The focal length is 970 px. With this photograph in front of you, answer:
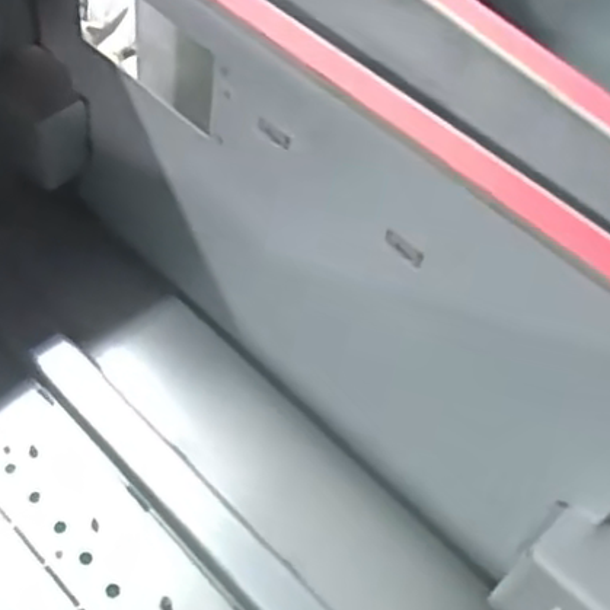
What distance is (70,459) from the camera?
66.0cm

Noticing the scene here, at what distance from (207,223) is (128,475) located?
7.14 inches

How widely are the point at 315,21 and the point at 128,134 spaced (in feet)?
0.511

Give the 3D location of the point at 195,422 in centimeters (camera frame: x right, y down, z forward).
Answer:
(-7.9, 8.3, 68.4)

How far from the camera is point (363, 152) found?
490mm

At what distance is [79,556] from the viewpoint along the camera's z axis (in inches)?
24.42

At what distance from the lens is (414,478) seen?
65.6cm

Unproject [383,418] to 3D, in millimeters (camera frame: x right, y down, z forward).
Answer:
(48, 74, 657)

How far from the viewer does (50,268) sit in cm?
75.7

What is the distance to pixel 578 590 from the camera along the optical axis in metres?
0.514

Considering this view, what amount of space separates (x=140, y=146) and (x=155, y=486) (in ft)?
0.759

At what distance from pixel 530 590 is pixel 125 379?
1.018 ft

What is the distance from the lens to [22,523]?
2.055 feet

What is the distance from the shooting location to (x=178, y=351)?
718mm

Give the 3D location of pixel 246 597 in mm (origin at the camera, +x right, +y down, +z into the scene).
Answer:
(-39, 184, 622)

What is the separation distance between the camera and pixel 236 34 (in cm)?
49.6
